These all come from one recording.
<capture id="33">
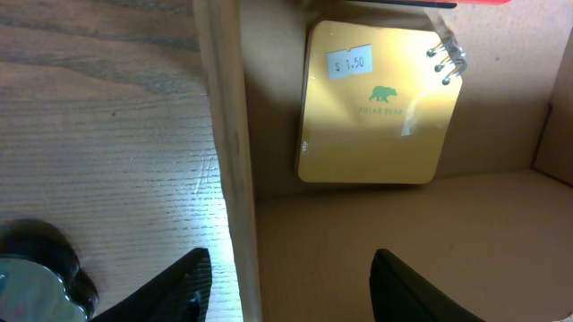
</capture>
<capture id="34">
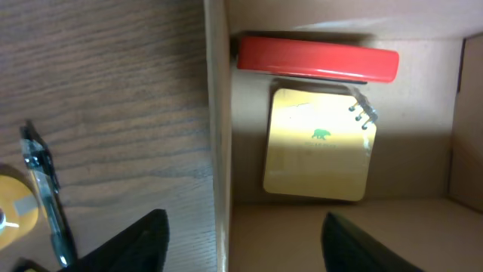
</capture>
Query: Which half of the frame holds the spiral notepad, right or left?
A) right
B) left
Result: A) right
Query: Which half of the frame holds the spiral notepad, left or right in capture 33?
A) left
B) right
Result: B) right
